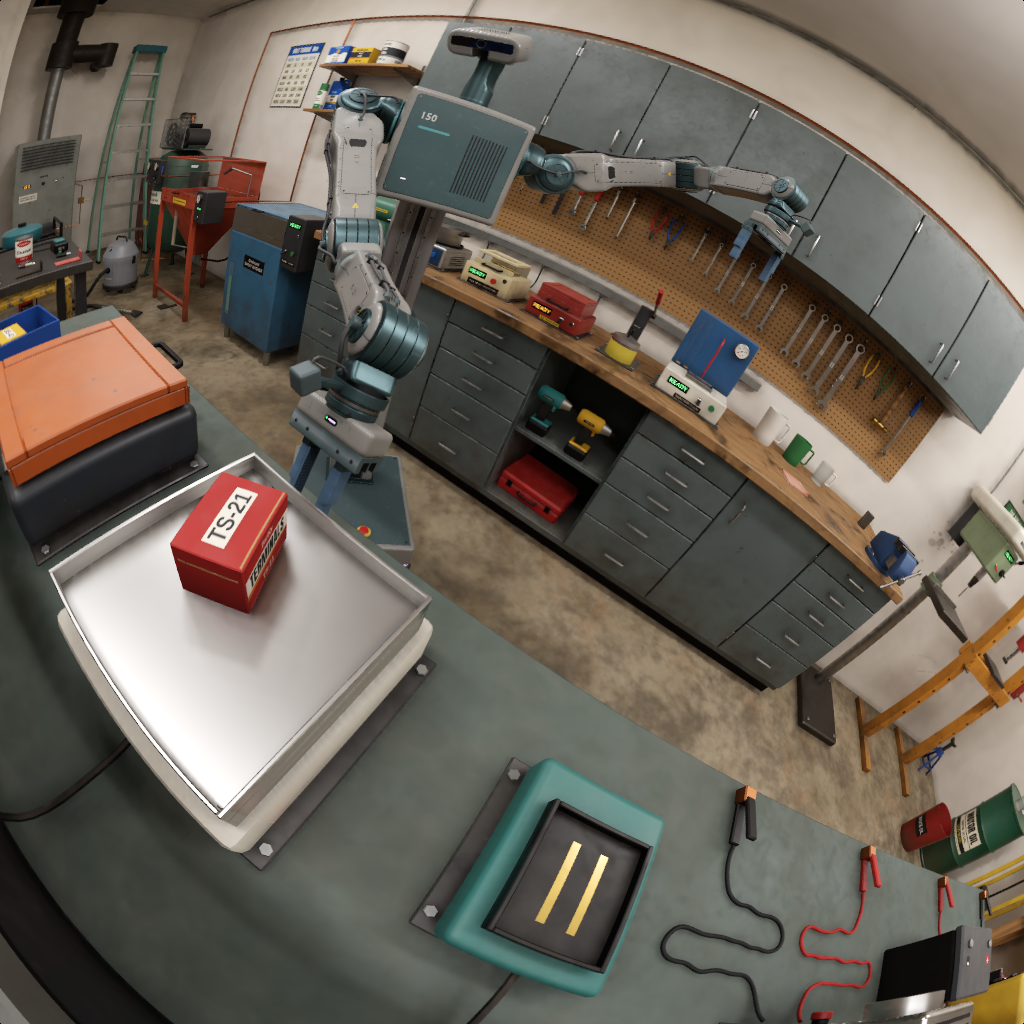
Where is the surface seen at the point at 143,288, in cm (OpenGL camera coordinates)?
(-320.6, 194.5, -247.0)

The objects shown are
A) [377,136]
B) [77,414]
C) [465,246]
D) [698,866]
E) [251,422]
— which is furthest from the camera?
[465,246]

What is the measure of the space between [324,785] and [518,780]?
185mm

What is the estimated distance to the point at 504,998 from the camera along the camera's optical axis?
203mm

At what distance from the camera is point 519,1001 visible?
203 millimetres

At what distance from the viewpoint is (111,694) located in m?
0.215

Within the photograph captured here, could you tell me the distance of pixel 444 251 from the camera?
165.7 cm

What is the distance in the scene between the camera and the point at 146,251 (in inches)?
117.62

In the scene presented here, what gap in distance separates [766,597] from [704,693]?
539 mm

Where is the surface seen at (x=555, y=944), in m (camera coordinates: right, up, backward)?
(0.034, -0.336, -0.219)

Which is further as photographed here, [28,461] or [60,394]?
[60,394]

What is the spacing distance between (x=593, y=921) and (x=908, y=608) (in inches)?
97.56

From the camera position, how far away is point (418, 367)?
1870mm

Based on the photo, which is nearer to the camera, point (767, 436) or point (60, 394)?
point (60, 394)

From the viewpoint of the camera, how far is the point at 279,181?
234.0 cm

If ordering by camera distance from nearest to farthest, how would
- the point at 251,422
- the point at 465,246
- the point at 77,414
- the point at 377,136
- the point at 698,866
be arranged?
1. the point at 77,414
2. the point at 698,866
3. the point at 377,136
4. the point at 251,422
5. the point at 465,246

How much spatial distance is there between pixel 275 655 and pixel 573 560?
1850 millimetres

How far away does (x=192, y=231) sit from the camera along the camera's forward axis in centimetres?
190.8

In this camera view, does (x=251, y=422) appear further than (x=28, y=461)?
Yes

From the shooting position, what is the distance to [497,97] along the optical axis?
1.354 metres

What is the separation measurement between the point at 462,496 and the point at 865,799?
2.943m

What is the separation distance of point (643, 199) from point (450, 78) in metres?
1.152

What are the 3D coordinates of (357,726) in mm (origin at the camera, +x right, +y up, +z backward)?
(-136, -189, -336)
